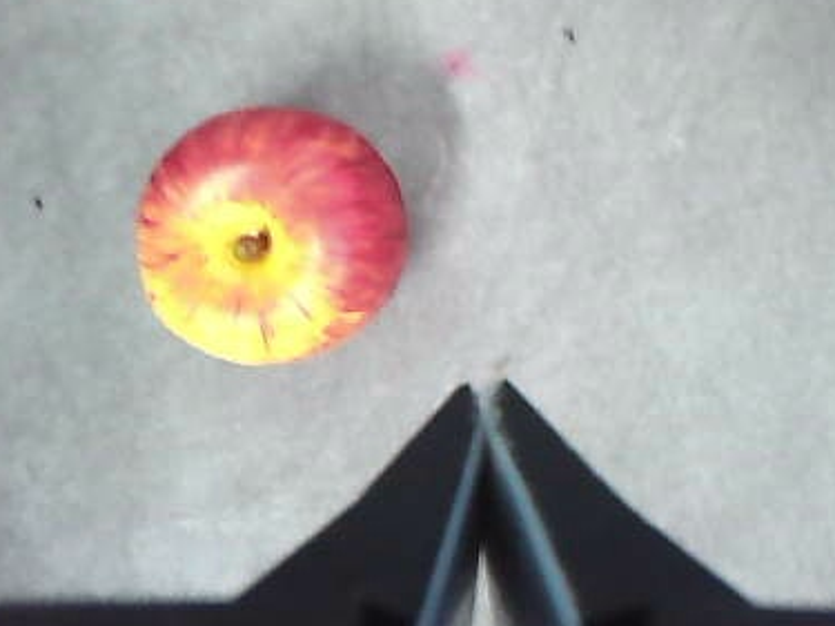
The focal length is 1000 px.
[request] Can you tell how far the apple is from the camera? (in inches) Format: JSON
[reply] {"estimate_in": 10.7}
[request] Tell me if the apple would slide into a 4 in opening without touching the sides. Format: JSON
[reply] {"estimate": true}
